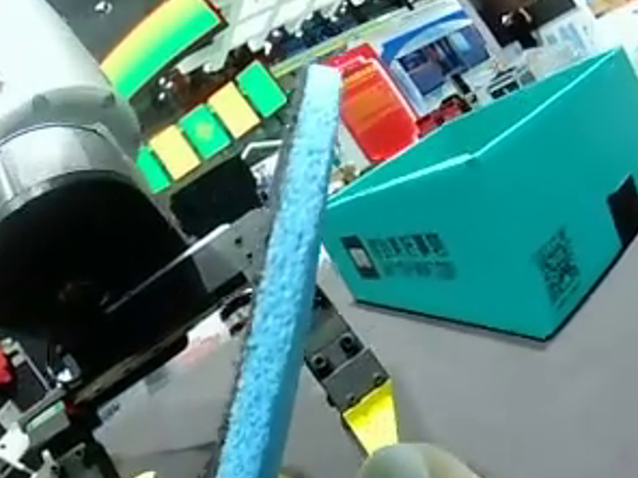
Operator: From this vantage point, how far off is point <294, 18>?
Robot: Close to 844.2 centimeters.
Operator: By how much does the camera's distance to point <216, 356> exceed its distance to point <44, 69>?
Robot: Around 60.9 centimeters, I think.
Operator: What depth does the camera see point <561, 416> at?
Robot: Its depth is about 22.4 centimeters.
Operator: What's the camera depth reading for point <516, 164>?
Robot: About 29.2 centimeters from the camera.
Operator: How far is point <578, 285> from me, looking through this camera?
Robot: I'd estimate 31.0 centimeters.
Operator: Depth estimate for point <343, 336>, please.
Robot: Estimated at 15.7 centimeters.
